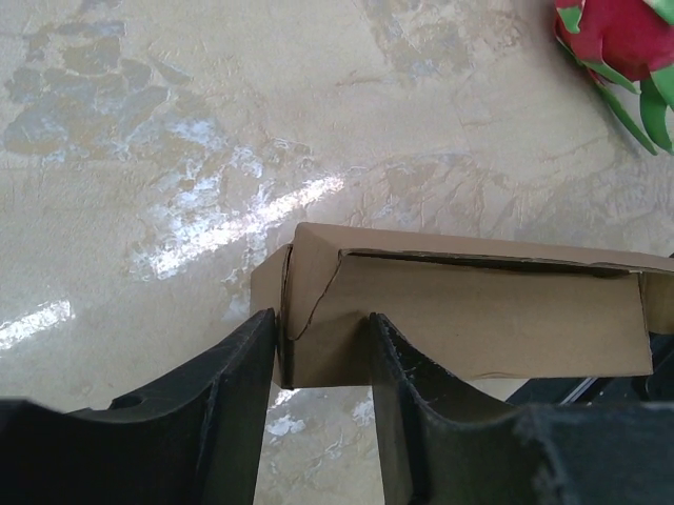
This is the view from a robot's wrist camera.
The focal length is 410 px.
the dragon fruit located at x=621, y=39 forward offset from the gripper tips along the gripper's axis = 22.2 cm
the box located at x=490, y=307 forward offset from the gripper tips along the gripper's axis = 1.7 cm
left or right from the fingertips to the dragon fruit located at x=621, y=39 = right
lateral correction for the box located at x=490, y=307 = right
